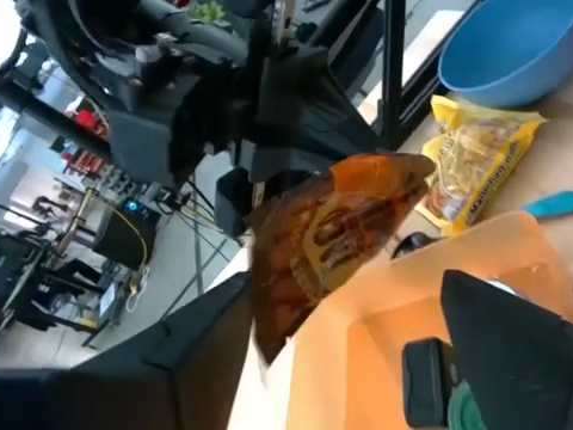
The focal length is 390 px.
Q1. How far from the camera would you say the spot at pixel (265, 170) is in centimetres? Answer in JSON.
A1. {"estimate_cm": 23.3}

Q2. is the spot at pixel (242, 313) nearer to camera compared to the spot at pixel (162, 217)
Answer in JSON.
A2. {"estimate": true}

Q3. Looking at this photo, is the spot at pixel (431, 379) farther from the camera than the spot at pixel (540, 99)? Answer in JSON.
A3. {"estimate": false}

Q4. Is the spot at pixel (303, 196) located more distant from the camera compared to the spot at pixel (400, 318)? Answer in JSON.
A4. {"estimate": false}

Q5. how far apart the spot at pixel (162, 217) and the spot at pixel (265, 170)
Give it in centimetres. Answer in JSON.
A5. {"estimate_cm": 484.5}

